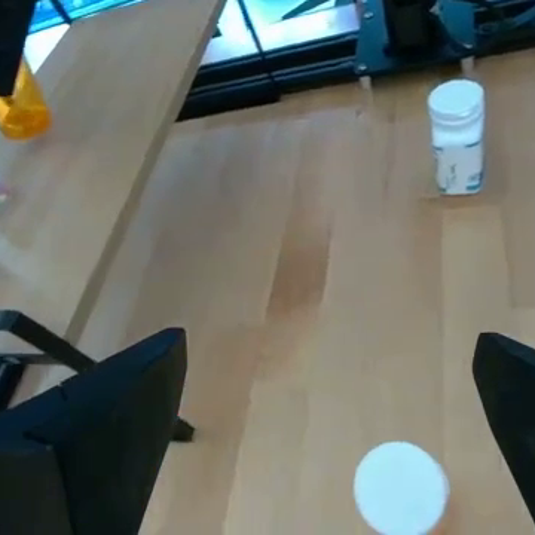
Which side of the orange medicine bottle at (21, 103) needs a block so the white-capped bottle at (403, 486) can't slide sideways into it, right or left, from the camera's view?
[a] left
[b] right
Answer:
b
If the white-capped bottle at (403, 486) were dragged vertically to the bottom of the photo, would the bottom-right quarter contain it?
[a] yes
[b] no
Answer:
a
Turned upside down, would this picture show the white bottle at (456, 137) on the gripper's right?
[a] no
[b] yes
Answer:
a
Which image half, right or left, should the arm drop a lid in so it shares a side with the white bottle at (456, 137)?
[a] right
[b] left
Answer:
a
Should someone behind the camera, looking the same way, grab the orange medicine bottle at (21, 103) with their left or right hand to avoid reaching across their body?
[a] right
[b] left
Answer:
b
